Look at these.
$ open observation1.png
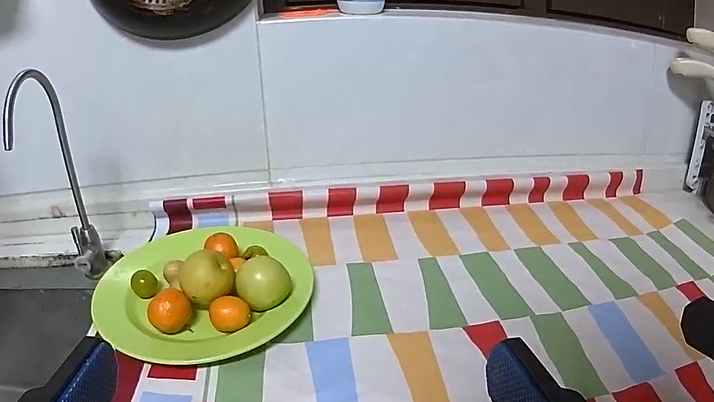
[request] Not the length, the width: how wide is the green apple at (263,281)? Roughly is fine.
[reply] ~5cm
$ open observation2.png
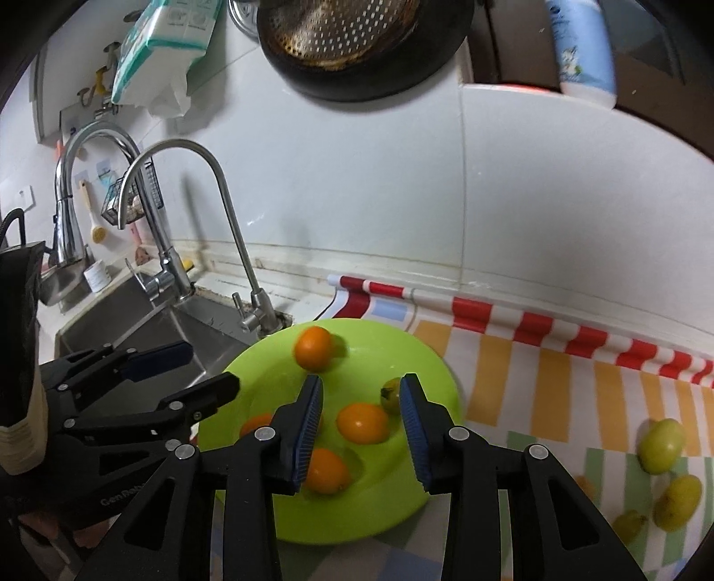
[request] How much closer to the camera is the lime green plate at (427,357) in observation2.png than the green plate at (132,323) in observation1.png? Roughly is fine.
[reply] 15cm
